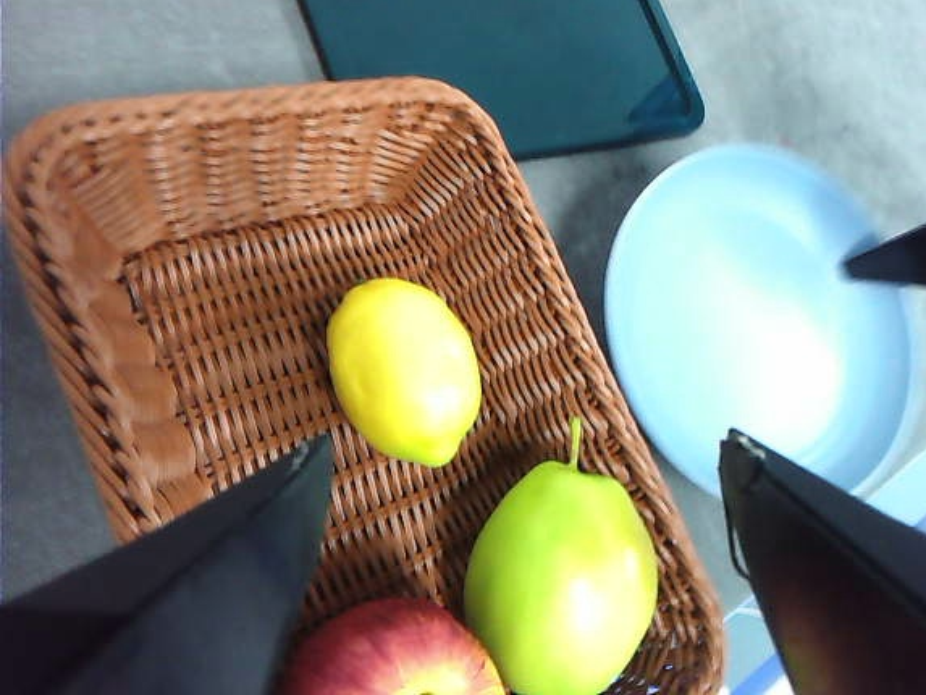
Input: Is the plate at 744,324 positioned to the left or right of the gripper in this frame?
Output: Right, as far as I can tell.
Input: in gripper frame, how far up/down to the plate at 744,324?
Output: The gripper's vertical error to the plate at 744,324, expressed in its own frame, is 10.3 cm down.
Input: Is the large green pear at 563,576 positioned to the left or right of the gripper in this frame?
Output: Right, as far as I can tell.
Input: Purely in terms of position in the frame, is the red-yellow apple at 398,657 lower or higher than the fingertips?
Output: The red-yellow apple at 398,657 is lower in the frame.
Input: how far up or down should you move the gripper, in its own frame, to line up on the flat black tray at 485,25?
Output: The gripper should go 7.6 cm up.
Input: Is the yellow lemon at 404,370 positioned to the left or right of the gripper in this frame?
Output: Left, as far as I can tell.
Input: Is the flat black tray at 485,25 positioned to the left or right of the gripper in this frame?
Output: Left, as far as I can tell.
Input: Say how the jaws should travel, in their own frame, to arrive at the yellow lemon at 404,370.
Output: You'd move 4.7 cm left, 4.8 cm down and 13.6 cm forward.
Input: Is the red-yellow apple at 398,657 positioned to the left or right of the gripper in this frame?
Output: Left, as far as I can tell.
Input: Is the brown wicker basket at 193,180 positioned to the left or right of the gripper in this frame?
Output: Left, as far as I can tell.
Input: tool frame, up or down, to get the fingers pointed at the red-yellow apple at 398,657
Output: The gripper should go down.
